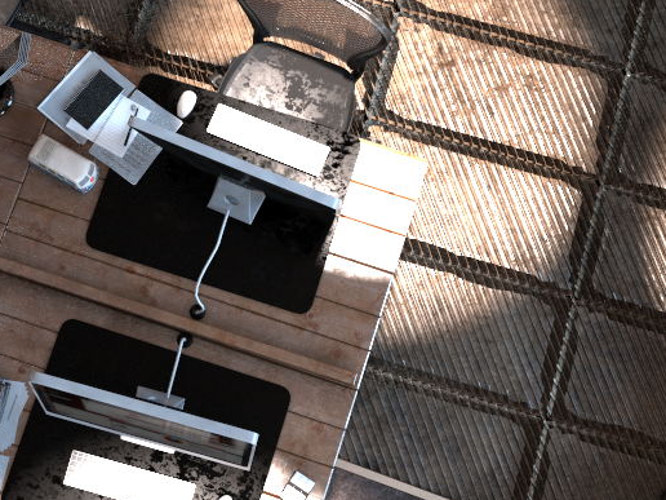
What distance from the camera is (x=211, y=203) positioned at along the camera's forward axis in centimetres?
402

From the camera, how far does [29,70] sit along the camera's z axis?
4.14 meters

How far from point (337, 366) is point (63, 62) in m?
1.49

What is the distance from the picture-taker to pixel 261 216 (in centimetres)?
410

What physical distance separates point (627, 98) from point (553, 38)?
415 millimetres

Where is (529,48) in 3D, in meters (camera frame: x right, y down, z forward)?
(0.86, -0.88, 5.06)

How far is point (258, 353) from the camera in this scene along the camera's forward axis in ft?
12.9

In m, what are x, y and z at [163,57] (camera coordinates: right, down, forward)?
(-0.74, -0.84, 4.95)

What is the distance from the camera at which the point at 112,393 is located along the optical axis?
3.41 m

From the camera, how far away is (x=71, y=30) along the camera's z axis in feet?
16.2

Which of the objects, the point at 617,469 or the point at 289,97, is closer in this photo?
the point at 289,97

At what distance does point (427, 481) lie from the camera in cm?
471

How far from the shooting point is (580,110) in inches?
198

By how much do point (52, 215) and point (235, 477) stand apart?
1.13 m

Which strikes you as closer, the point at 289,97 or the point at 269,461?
the point at 269,461

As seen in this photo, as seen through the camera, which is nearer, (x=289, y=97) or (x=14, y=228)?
(x=14, y=228)

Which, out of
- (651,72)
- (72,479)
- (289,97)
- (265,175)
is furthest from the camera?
(651,72)

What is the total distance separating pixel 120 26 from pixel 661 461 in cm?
292

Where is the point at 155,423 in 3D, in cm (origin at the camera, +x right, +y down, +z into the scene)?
(-55, 53, 350)

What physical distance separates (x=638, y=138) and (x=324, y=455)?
2.08m

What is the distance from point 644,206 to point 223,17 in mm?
1984

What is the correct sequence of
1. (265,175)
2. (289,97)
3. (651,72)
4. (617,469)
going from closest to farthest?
(265,175)
(289,97)
(617,469)
(651,72)

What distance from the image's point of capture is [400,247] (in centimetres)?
412
